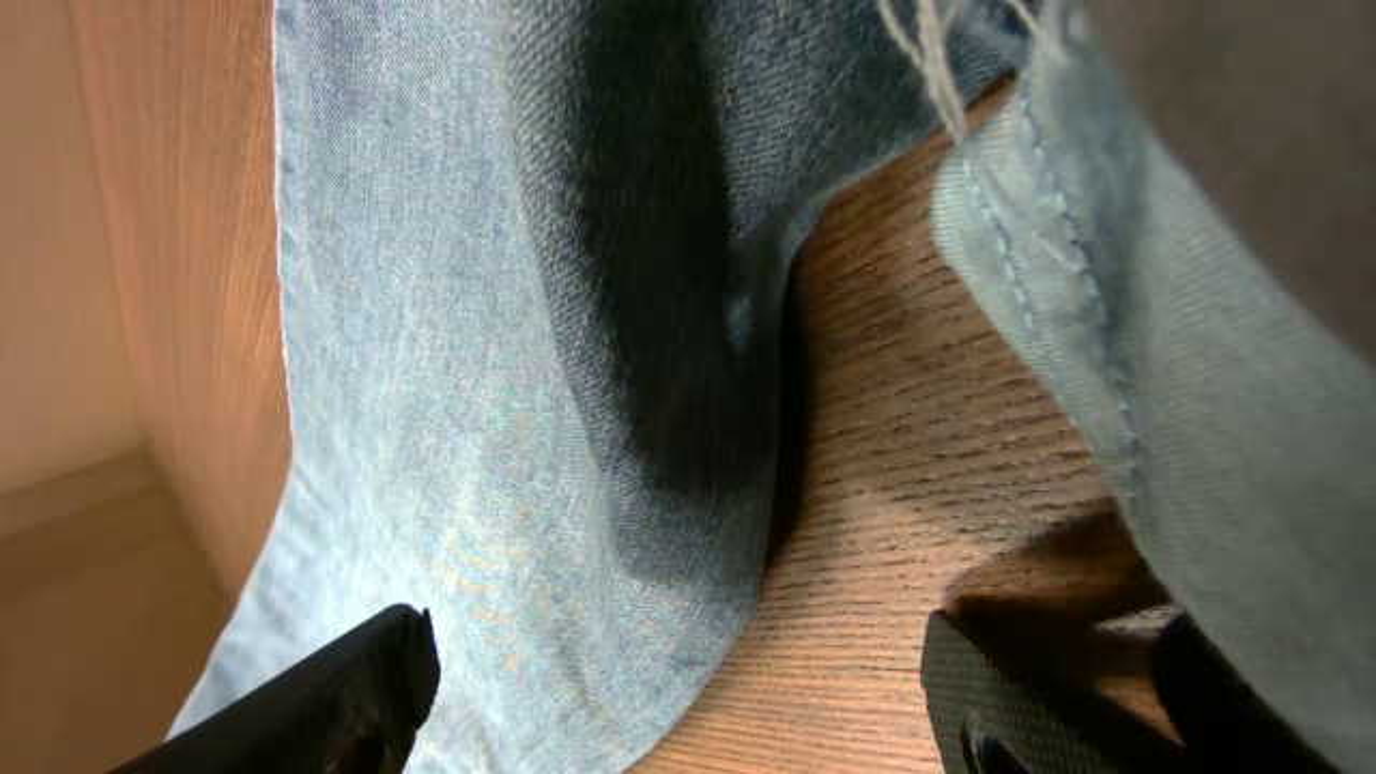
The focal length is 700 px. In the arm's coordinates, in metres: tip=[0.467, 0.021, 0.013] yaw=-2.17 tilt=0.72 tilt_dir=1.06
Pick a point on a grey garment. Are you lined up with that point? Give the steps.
Grey garment: at (1215, 394)
Where the gripper would land if lowered vertically: (788, 544)
Error right in the picture ≈ 0.045 m
Error up in the picture ≈ 0.046 m
Picture right, in the arm's axes = (cos(yaw), sin(yaw)) = (cos(-2.17), sin(-2.17)) = (-0.564, -0.826)
Picture up, in the arm's axes = (-sin(yaw), cos(yaw)) = (0.826, -0.564)
Move = error right * picture right + error up * picture up = 0.045 * (-0.564, -0.826) + 0.046 * (0.826, -0.564) = (0.013, -0.063) m
Target = tip + move = (0.467, 0.021) + (0.013, -0.063) = (0.480, -0.042) m
Length of the move = sqrt(0.013^2 + (-0.063)^2) = 0.064 m
Lined up (within 0.02 m)? 0.064 >= 0.02, so no
